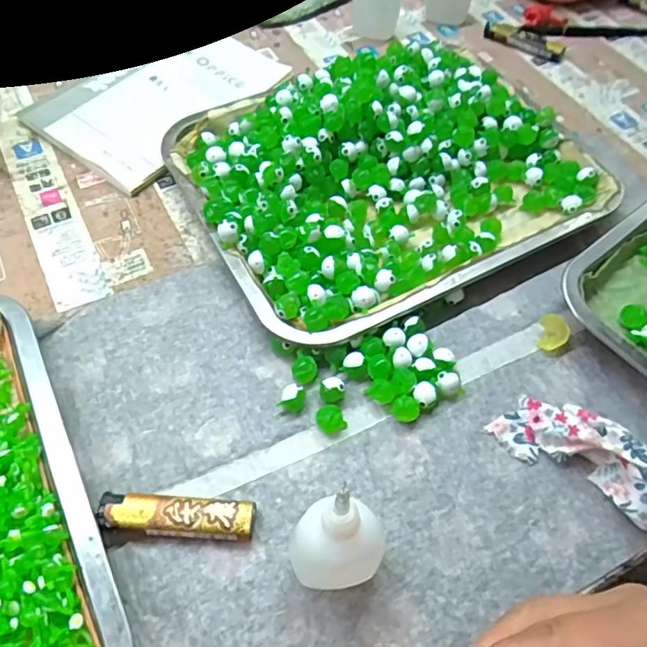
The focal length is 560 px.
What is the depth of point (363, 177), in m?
0.400
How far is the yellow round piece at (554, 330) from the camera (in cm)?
36.3
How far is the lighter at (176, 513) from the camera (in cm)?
29.1
